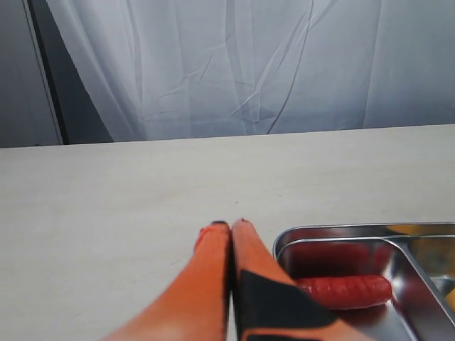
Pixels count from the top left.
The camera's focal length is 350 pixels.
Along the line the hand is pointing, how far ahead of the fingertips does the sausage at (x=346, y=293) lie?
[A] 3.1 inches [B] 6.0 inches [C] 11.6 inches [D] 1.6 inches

[B]

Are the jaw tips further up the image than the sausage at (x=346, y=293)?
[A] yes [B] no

[A]

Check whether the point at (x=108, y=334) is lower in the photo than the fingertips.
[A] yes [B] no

[A]

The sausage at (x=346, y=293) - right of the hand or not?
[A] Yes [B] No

[A]

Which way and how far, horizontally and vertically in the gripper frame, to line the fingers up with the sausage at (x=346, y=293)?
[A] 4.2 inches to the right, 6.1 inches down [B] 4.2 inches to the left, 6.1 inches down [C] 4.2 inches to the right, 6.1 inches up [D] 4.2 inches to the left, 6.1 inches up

[A]

